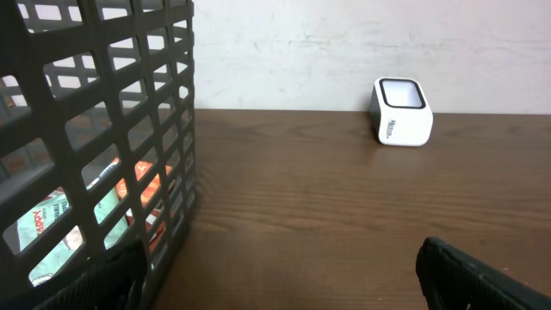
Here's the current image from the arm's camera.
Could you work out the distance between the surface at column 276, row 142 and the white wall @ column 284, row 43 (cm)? The distance from the surface at column 276, row 142 to the white wall @ column 284, row 43 is 20.1 centimetres.
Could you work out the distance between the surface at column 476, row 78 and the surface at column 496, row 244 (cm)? The distance from the surface at column 476, row 78 to the surface at column 496, row 244 is 40.7 centimetres.
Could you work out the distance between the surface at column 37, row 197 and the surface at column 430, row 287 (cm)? The distance from the surface at column 37, row 197 to the surface at column 430, row 287 is 13.9 centimetres.
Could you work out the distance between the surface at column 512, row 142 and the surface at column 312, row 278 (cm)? The distance from the surface at column 512, row 142 to the surface at column 312, row 278 is 48.1 centimetres.
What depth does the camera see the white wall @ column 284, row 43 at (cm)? Measured from the camera, the white wall @ column 284, row 43 is 53.9 centimetres away.
